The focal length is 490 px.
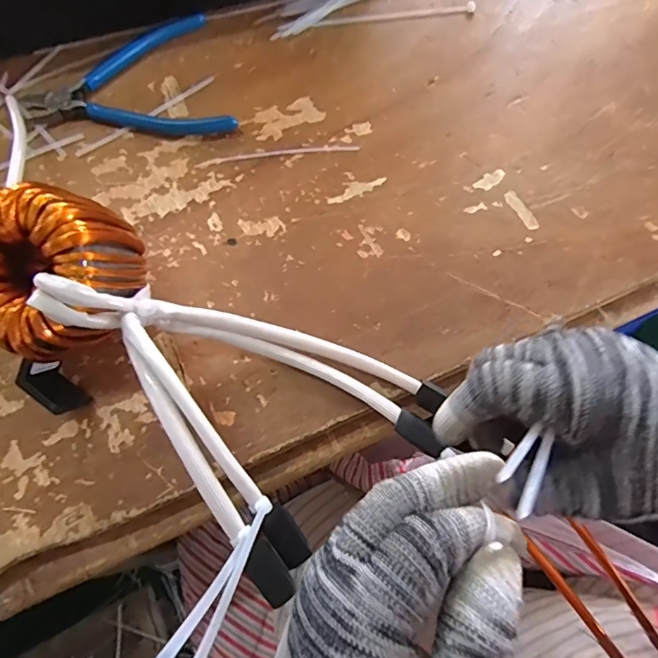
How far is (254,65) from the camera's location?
0.377 metres

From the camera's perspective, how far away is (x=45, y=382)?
0.264m

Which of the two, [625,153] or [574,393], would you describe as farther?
[625,153]

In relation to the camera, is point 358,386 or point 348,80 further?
point 348,80

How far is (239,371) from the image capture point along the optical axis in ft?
0.941

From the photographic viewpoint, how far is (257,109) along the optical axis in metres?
0.361

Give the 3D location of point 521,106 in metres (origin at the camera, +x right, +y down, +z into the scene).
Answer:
(0.145, -0.167, 0.364)

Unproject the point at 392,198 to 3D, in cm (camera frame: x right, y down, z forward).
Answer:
(4.3, -8.9, 33.2)

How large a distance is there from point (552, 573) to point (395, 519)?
13.9 centimetres

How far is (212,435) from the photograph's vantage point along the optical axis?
0.230 m

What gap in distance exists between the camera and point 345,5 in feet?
1.292

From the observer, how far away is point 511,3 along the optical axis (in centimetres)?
40.3

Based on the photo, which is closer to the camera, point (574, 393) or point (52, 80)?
point (574, 393)

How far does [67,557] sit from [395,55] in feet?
1.321

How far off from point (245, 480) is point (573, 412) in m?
0.147

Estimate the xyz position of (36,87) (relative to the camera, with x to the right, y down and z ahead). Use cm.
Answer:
(-21.8, -18.0, 36.8)

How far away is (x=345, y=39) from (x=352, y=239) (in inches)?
7.06

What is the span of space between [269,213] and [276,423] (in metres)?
0.141

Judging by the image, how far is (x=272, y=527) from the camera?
0.753ft

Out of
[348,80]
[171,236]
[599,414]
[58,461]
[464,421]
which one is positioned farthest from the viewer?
[348,80]

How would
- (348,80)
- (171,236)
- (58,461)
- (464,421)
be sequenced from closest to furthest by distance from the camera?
1. (464,421)
2. (58,461)
3. (171,236)
4. (348,80)

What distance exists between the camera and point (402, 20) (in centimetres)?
39.2

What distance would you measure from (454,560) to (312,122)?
306 mm
